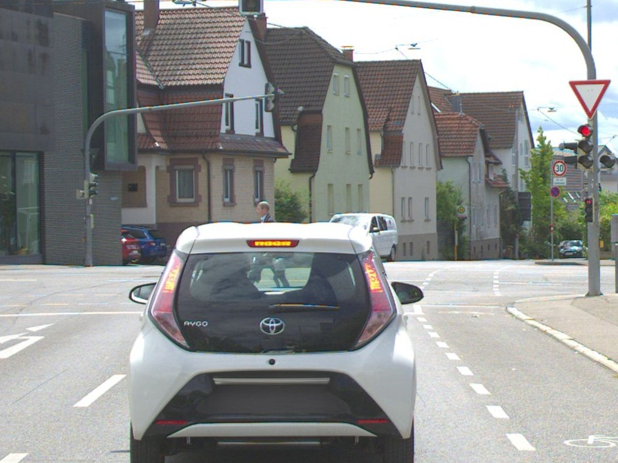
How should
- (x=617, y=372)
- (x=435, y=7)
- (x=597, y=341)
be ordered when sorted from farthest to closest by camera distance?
(x=435, y=7), (x=597, y=341), (x=617, y=372)

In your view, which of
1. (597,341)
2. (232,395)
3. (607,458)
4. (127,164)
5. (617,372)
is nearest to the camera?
(232,395)

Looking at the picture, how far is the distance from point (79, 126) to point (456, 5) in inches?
1400

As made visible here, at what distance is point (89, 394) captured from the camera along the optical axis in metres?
16.9

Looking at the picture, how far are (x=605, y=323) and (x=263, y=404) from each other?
17.9 meters

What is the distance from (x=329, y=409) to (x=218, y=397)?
0.59 m

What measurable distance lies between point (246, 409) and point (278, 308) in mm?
577

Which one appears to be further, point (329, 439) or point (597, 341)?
point (597, 341)

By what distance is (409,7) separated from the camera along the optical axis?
121 feet

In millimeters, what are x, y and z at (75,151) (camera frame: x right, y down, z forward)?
(-8176, -2789, 70293)

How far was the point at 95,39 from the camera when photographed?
72.0 meters

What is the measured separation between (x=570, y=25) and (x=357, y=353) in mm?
27112

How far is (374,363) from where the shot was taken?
417 inches

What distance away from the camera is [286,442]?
10570mm

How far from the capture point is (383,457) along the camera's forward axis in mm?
10892

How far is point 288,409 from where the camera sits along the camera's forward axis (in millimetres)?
10572

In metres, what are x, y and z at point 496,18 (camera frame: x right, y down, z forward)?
(3.50, -3.94, 37.02)

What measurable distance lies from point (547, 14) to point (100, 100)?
37.3 m

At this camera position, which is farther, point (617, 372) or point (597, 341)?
point (597, 341)

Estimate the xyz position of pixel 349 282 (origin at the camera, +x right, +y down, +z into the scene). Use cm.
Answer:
(22, 27, 1083)

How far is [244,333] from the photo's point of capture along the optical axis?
10.6 meters

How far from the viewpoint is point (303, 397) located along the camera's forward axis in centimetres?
1073

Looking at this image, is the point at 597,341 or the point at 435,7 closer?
the point at 597,341
